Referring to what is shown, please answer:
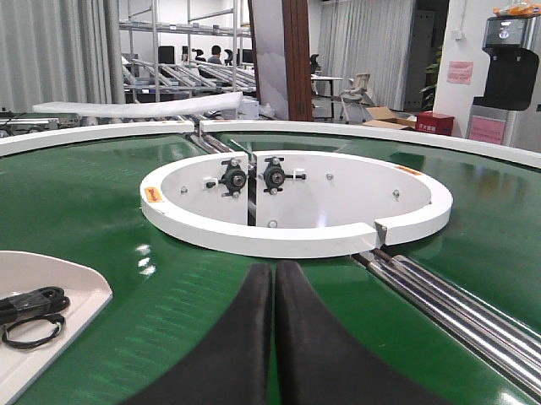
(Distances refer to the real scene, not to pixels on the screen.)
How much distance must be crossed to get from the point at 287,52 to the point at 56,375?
5.955ft

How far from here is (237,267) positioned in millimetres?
603

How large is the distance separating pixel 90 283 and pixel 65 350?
4.15 inches

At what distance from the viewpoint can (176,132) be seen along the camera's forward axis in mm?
1545

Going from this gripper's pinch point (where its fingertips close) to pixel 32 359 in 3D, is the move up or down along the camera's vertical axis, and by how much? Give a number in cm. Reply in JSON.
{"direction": "down", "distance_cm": 13.8}

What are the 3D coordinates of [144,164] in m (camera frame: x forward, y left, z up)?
(1.119, 0.336, 0.062)

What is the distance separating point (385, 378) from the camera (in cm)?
6.6

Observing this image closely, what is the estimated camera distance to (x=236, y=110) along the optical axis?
2028 millimetres

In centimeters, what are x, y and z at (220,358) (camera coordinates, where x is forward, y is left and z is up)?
(7.1, 0.8, -2.9)

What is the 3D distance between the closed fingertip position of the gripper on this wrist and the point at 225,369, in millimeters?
53

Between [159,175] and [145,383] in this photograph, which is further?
[159,175]

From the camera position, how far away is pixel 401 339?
1.536ft

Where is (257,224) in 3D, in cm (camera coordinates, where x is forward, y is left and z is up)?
(118.0, 3.5, -10.5)

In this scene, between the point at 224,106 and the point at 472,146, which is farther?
the point at 224,106

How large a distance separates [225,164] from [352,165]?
340 mm

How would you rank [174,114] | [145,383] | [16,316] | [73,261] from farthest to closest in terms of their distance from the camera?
[174,114]
[73,261]
[16,316]
[145,383]

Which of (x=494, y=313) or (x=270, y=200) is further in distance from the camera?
(x=270, y=200)

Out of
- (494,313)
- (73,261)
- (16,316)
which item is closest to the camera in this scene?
(16,316)

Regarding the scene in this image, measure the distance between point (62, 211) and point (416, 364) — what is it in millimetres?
656

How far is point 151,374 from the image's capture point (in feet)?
1.33

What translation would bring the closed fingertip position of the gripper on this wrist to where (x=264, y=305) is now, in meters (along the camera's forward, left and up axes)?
(-0.022, 0.001, 0.002)

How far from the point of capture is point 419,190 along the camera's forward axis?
92.4 centimetres

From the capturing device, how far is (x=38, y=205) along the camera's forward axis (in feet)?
2.65

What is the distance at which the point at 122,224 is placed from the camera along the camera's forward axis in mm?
734

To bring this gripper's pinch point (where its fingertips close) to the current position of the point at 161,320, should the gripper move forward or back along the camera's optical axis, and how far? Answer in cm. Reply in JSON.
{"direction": "forward", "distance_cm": 36.3}

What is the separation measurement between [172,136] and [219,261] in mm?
973

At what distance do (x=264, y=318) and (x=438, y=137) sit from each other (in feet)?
5.17
